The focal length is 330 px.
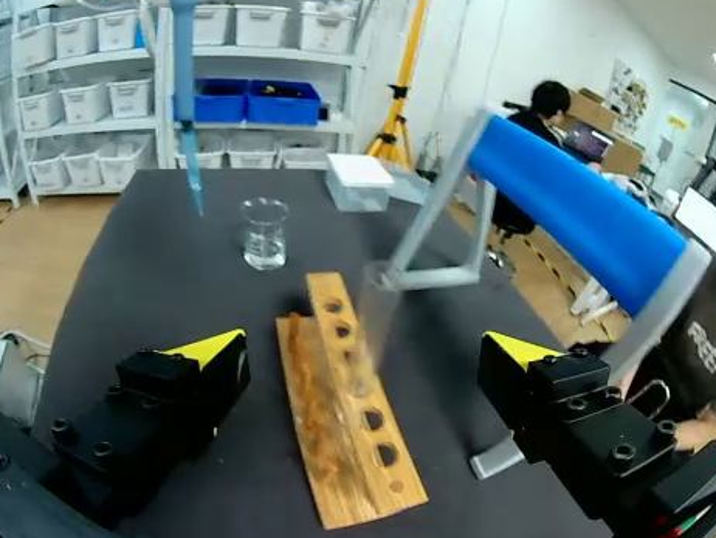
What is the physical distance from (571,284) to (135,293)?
7.590 feet

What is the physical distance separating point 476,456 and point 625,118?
4900 millimetres

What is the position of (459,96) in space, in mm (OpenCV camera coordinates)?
(857, -1421, 2375)

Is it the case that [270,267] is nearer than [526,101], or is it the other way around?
[270,267]

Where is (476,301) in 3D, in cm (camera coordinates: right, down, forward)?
(18.0, 5.3, 47.7)

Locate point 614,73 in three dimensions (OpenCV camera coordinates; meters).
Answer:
(3.121, -2.204, 2.486)

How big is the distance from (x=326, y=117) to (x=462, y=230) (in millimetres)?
1497

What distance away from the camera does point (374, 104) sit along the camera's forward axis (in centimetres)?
223.8

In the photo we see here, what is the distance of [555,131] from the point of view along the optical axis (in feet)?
6.022

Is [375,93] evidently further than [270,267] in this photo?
Yes

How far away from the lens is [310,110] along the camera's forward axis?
1626mm

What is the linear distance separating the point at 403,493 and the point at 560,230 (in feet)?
0.783

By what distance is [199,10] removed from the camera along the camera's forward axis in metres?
1.142

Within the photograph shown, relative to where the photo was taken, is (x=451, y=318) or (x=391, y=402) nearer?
(x=391, y=402)

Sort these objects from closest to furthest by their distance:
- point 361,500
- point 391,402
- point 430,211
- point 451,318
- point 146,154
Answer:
point 361,500, point 391,402, point 430,211, point 451,318, point 146,154

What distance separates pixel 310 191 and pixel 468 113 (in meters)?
2.433

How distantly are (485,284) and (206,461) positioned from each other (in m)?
0.466

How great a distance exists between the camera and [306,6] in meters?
1.266

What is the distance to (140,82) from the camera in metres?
1.297

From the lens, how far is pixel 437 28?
1.938 m

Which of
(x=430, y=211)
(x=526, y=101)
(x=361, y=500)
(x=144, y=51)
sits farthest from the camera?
(x=526, y=101)

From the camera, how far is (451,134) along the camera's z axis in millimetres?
2589

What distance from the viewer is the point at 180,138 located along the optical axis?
1.705 m
